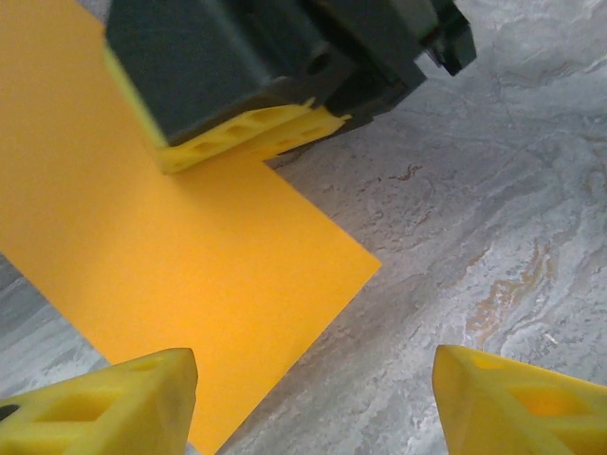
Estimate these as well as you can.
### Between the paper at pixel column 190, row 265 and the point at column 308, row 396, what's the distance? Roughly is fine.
approx. 7cm

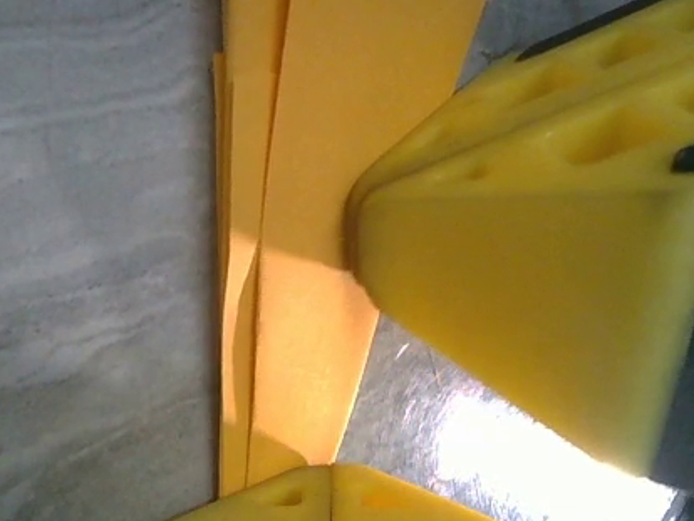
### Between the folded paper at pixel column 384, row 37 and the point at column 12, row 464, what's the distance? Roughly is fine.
approx. 6cm

